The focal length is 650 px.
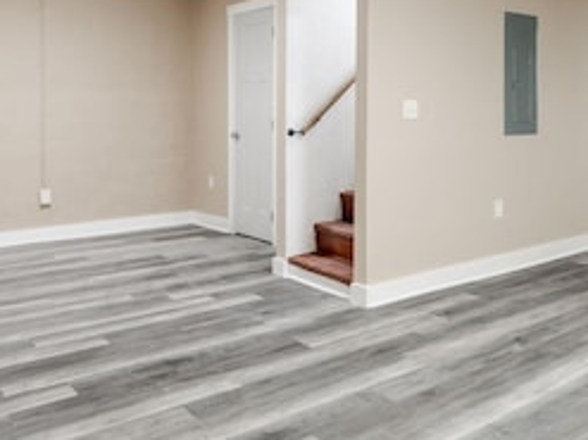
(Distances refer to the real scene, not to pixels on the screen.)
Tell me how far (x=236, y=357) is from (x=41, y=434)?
36.5 inches

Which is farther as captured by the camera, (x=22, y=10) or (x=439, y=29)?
(x=22, y=10)

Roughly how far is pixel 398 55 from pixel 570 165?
6.88ft

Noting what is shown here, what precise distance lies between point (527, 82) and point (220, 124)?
3255 mm

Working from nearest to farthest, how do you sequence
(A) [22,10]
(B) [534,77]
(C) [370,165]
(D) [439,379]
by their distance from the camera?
1. (D) [439,379]
2. (C) [370,165]
3. (B) [534,77]
4. (A) [22,10]

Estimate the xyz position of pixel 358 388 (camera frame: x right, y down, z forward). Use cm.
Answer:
(31, 73, 302)

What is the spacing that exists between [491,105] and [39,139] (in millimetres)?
4254

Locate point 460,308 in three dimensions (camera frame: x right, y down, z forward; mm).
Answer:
(1060, 537, 4045)

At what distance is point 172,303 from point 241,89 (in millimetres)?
2628

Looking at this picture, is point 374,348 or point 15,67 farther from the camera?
point 15,67

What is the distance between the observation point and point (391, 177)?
4.19 meters

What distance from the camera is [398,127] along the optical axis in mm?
4176

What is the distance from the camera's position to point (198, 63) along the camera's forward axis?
23.3 ft

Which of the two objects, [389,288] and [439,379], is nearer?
[439,379]

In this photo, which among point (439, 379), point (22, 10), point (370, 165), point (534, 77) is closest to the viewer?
point (439, 379)

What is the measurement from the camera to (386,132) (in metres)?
4.13

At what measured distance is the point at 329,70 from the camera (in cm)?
508

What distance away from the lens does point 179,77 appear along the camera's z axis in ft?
23.6

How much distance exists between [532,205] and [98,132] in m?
4.29

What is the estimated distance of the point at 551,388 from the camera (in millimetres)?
2854

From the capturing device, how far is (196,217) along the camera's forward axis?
737cm

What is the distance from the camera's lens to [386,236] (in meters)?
4.23

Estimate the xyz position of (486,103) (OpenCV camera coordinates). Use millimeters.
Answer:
(1442, -866, 4574)
